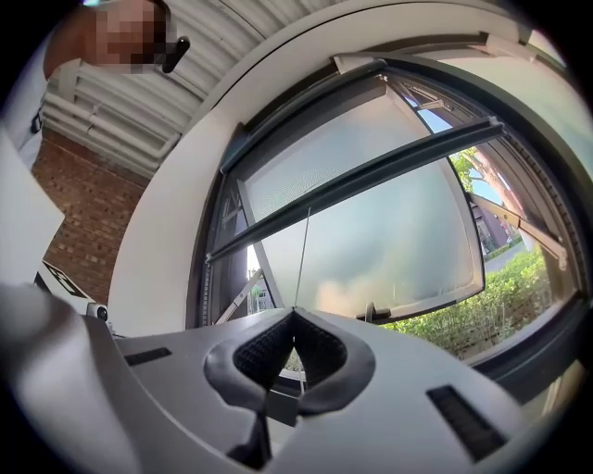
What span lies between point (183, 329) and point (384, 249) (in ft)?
2.337

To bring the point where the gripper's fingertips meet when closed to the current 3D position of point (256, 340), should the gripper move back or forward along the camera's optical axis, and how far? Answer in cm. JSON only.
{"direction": "back", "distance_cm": 4.4}

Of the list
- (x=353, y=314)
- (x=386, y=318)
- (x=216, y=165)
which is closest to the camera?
(x=386, y=318)

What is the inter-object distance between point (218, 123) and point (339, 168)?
999 mm

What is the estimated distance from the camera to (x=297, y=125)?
0.471 metres

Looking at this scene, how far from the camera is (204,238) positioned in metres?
0.482

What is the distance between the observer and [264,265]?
25.22 inches

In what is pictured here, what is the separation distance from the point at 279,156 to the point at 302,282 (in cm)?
57.1

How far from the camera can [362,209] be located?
1.461 ft

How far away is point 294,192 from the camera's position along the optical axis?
0.568 m

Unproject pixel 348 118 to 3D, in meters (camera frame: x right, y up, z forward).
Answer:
(0.208, 0.467, 0.429)

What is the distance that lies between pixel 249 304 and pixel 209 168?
2.368 ft

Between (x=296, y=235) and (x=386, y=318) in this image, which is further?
(x=296, y=235)

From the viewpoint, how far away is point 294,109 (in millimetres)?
416

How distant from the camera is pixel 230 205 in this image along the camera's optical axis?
0.607m

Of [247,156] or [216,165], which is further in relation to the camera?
[216,165]

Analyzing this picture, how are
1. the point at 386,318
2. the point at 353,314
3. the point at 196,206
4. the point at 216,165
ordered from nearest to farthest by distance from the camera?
the point at 386,318
the point at 353,314
the point at 196,206
the point at 216,165

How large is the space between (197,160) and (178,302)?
0.668 metres

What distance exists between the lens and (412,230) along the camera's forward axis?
36.8 centimetres

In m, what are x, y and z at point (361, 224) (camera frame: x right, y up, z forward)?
(0.226, 0.045, 0.451)

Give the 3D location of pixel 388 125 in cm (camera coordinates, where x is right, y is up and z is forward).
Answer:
(33.1, 40.0, 36.3)

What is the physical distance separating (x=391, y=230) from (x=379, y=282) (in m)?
0.179

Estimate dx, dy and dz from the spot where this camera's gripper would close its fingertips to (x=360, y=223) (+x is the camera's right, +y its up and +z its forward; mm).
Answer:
(230, 101, 345)

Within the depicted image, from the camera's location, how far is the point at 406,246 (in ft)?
1.250

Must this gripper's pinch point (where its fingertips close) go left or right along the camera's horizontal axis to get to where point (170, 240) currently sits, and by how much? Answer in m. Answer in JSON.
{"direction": "left", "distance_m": 0.438}

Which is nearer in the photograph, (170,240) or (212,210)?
(170,240)

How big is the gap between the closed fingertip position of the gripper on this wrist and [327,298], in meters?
0.471
